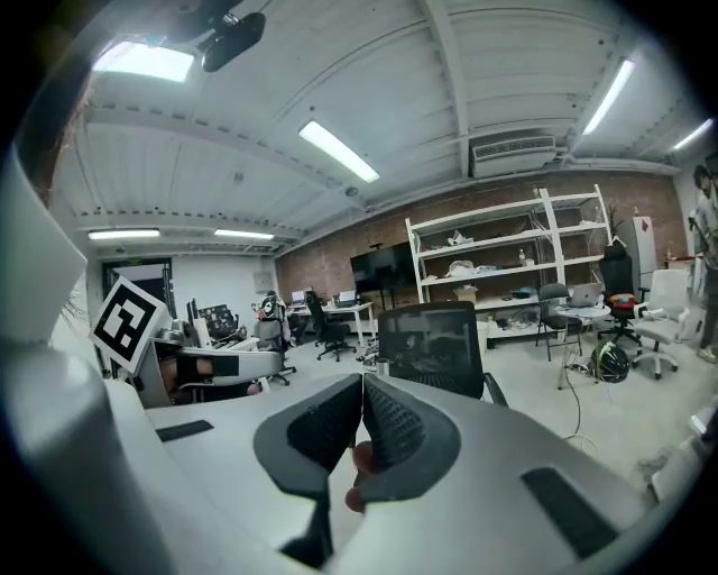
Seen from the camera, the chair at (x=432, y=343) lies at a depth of 0.78 meters.
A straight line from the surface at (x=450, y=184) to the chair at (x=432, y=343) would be 3.19 meters long.
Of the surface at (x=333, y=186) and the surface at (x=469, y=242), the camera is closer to the surface at (x=469, y=242).
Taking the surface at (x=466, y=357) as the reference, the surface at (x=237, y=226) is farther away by 2.41 meters.
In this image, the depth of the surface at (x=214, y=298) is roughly 4.03 meters.
